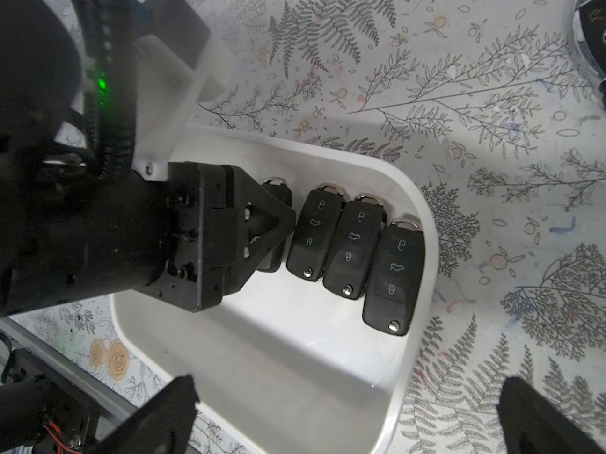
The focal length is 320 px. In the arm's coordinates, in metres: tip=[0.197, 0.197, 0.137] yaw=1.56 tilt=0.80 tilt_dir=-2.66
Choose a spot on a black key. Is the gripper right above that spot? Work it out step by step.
Black key: at (355, 237)
Going straight down, the gripper lands at: (432, 340)
Gap right in the picture ≈ -0.045 m
Gap up in the picture ≈ 0.063 m
Picture right, in the arm's axes = (cos(yaw), sin(yaw)) = (cos(1.56), sin(1.56)) = (0.011, 1.000)
Picture up, in the arm's axes = (-sin(yaw), cos(yaw)) = (-1.000, 0.011)
Move = gap right * picture right + gap up * picture up = -0.045 * (0.011, 1.000) + 0.063 * (-1.000, 0.011) = (-0.063, -0.044) m
Target = tip + move = (0.197, 0.197) + (-0.063, -0.044) = (0.134, 0.153) m
Distance to move = sqrt((-0.063)^2 + (-0.044)^2) = 0.077 m
Lined up (within 0.02 m)? 0.077 >= 0.02, so no
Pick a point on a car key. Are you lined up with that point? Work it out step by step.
Car key: at (396, 274)
Going straight down, the gripper lands at: (432, 340)
Gap right in the picture ≈ -0.016 m
Gap up in the picture ≈ 0.039 m
Picture right, in the arm's axes = (cos(yaw), sin(yaw)) = (cos(1.56), sin(1.56)) = (0.011, 1.000)
Picture up, in the arm's axes = (-sin(yaw), cos(yaw)) = (-1.000, 0.011)
Move = gap right * picture right + gap up * picture up = -0.016 * (0.011, 1.000) + 0.039 * (-1.000, 0.011) = (-0.039, -0.016) m
Target = tip + move = (0.197, 0.197) + (-0.039, -0.016) = (0.158, 0.181) m
Distance to move = sqrt((-0.039)^2 + (-0.016)^2) = 0.042 m
Lined up (within 0.02 m)? 0.042 >= 0.02, so no
